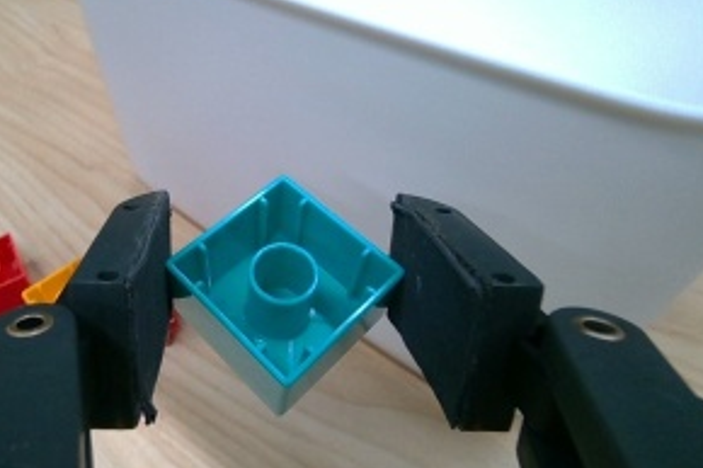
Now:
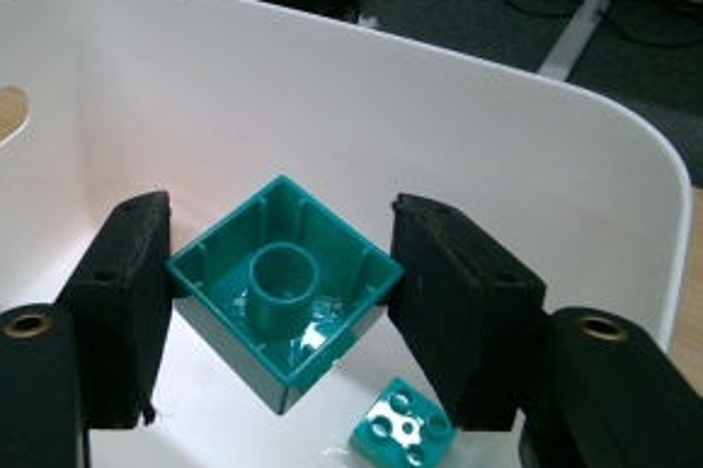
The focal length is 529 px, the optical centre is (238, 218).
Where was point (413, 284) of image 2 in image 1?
on the gripper
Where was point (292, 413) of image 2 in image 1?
hidden
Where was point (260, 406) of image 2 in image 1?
hidden
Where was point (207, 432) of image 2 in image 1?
hidden
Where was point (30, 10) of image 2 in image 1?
out of view
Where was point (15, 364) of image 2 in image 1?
on the gripper
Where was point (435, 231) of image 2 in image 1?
on the gripper
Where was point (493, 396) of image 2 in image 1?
on the gripper
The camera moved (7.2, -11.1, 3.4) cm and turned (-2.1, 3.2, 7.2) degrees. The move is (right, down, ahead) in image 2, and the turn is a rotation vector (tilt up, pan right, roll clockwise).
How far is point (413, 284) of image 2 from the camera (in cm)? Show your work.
Same point in image 1: it moves with the camera, so can't triangulate
Depth by eye ~ 9.3 cm
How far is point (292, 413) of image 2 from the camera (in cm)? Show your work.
Same point in image 1: hidden, so can't triangulate
Depth by eye ~ 24.3 cm
